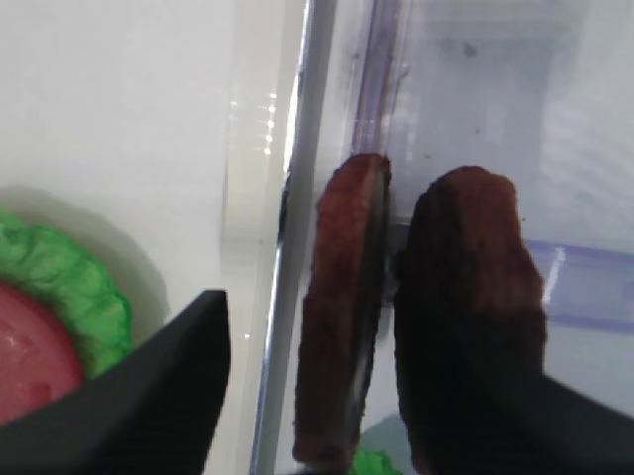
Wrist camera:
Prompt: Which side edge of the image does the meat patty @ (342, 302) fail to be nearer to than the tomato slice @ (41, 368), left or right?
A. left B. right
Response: A

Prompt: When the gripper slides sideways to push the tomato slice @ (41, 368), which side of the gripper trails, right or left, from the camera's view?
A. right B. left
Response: A

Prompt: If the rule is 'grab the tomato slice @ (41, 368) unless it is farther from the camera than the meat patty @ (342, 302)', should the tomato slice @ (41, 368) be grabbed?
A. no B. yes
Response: A

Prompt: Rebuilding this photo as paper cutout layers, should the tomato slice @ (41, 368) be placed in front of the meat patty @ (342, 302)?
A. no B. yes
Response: A

